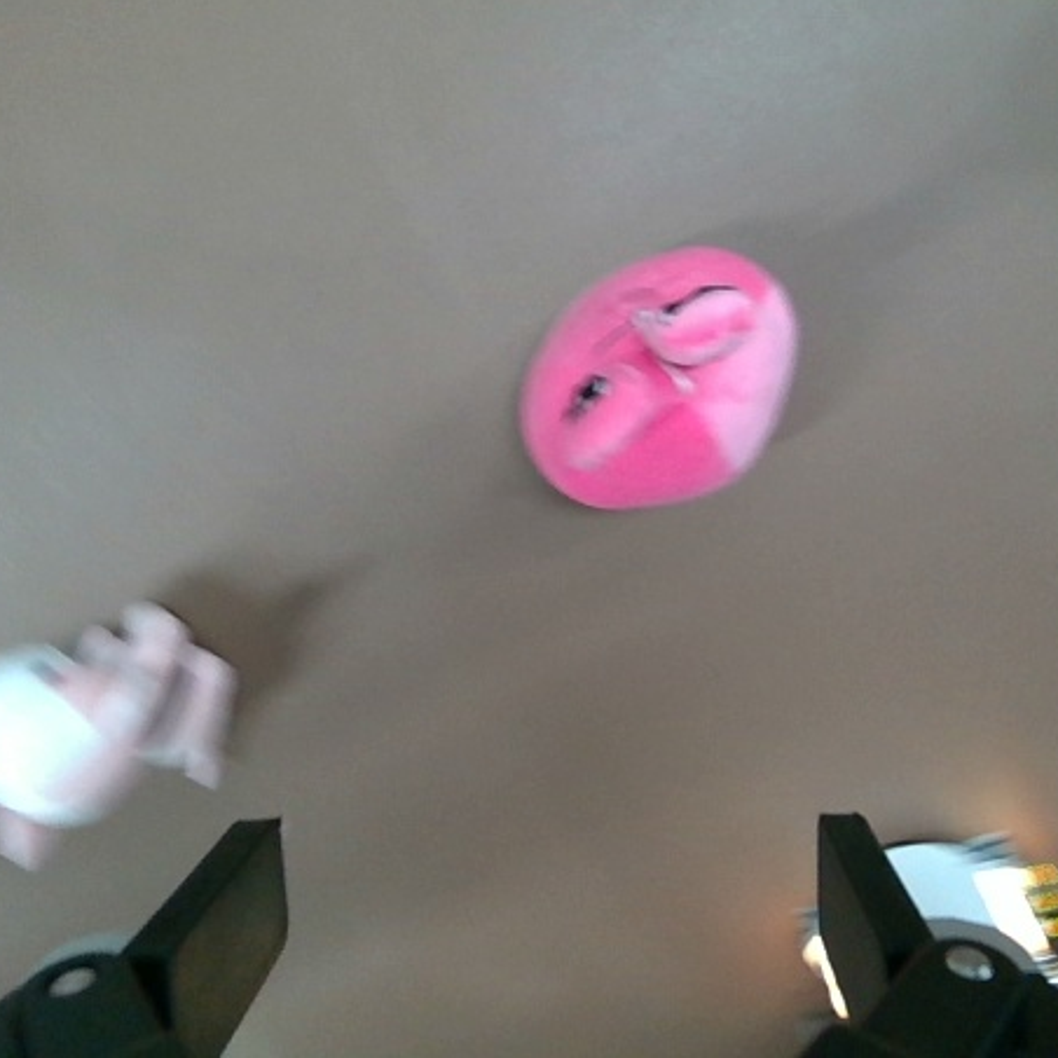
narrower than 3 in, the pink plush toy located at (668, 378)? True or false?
false
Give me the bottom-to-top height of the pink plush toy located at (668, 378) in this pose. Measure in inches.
3.9 in
